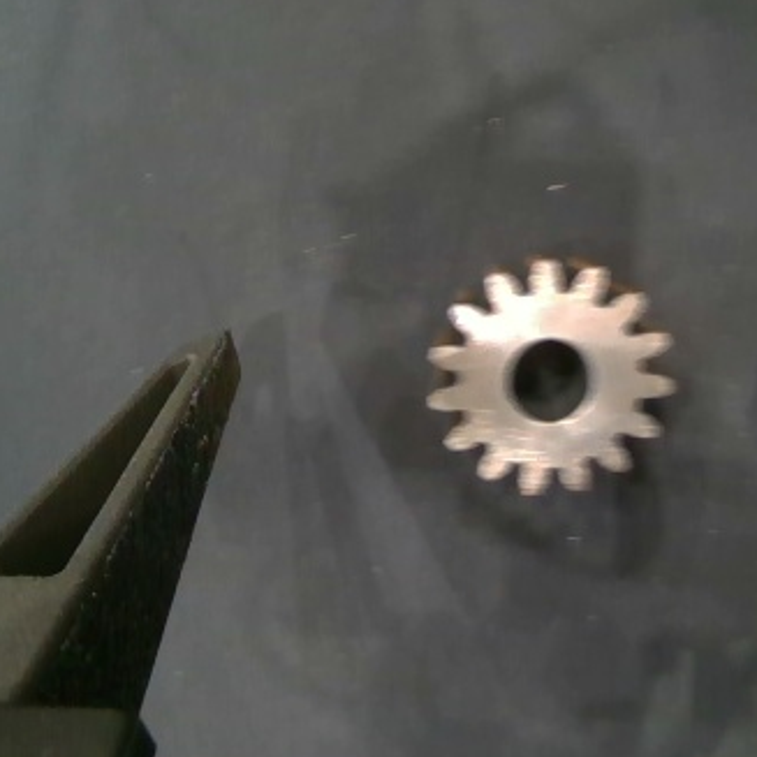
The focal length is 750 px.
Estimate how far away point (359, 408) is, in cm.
15.9
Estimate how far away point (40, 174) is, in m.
0.149
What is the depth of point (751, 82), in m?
0.145
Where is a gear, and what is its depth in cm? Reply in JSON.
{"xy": [552, 315], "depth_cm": 13.2}
